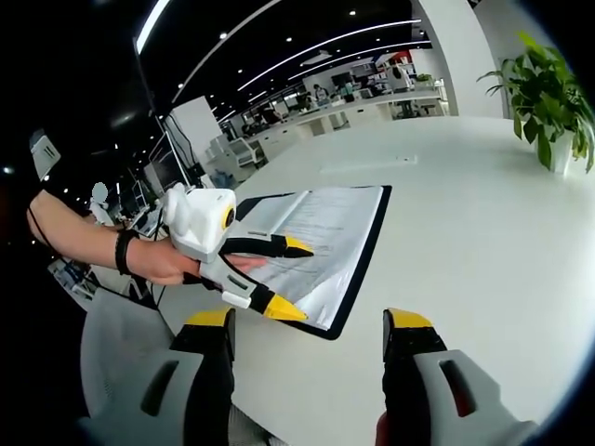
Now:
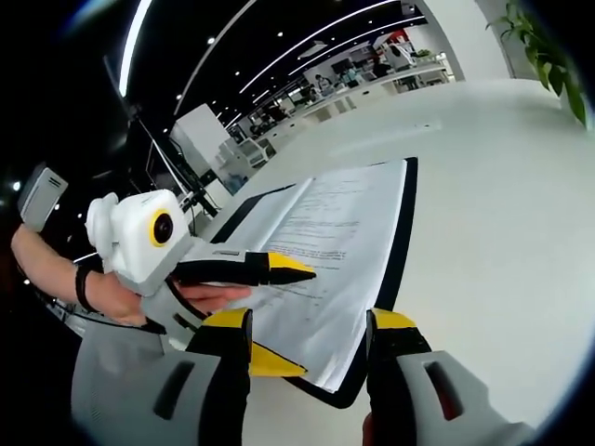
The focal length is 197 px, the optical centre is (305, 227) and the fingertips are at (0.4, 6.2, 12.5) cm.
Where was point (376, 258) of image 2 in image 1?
[352, 252]
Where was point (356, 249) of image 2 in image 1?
[340, 245]
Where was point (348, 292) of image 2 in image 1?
[334, 269]
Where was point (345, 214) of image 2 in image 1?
[334, 221]
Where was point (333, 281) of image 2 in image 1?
[324, 262]
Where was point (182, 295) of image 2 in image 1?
[229, 262]
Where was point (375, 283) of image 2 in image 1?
[351, 267]
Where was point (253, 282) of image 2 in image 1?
[273, 255]
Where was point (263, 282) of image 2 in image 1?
[279, 255]
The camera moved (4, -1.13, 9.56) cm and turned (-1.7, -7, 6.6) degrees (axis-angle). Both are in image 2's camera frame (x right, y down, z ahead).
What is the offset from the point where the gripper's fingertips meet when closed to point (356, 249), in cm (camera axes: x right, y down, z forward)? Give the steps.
Match in image 1: (340, 245)
Lens distortion: small
With the camera's turn undone = (340, 245) rotated by (1.7, 7, -6.6) degrees = (367, 234)
Parallax in y = 234 - 249 = -15 px
Pixels from centre = 234 - 227 = 7 px
Depth = (focal length × move down - pixels from centre × move ahead) / parallax = (197 × (-1.13) - 7 × 9.56) / (-15) = (-222.61 - 66.92) / (-15) = -289.53 / (-15) = 19.3 cm
Right of the camera ≈ 5.2 cm
Down from the camera ≈ 2.2 cm
From the fingertips = (right, down, depth) - fingertips = (5.2, 2.2, 19.3) - (0.4, 6.2, 12.5) = (4.8, -4.0, 6.8) cm
If I closed now, would that point be between the fingertips? no
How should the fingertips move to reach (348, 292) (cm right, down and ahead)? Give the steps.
Match in image 1: (334, 269)
Lens distortion: small
With the camera's turn undone = (334, 269) rotated by (1.7, 7, -6.6) degrees = (363, 259)
Parallax in y = 259 - 292 = -33 px
Pixels from centre = 259 - 227 = 32 px
Depth = (focal length × move down - pixels from centre × move ahead) / parallax = (197 × (-1.13) - 32 × 9.56) / (-33) = (-222.61 - 305.92) / (-33) = -528.53 / (-33) = 16.0 cm
Right of the camera ≈ 3.7 cm
Down from the camera ≈ 5.6 cm
From the fingertips = (right, down, depth) - fingertips = (3.7, 5.6, 16.0) - (0.4, 6.2, 12.5) = (3.3, -0.6, 3.5) cm
If I closed now, would that point be between the fingertips? no
